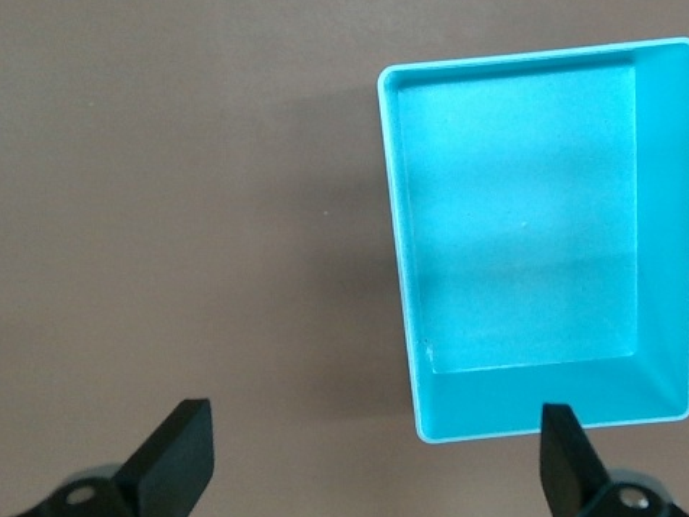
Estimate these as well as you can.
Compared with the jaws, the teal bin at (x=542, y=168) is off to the right.
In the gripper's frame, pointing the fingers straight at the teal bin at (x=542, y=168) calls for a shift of 13.1 centimetres to the right and 5.9 centimetres up.
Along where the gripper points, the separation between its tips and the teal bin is 37.5 centimetres.
